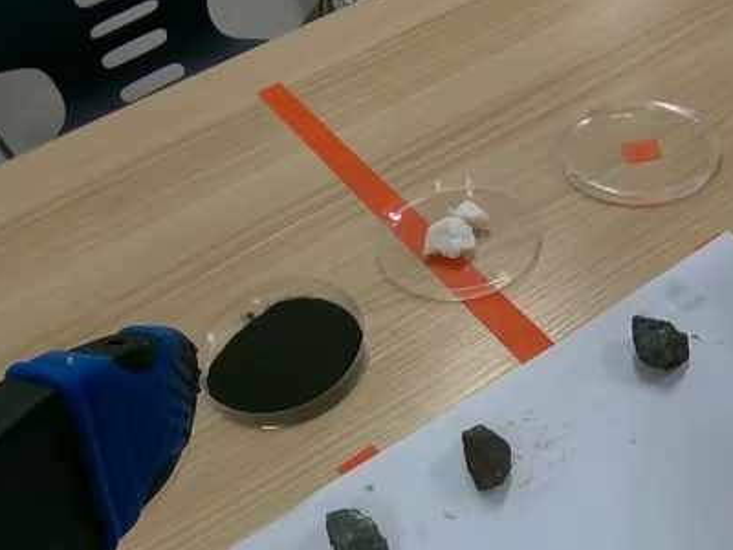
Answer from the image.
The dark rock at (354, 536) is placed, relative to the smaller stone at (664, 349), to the left in this shot.
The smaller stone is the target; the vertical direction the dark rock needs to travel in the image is up.
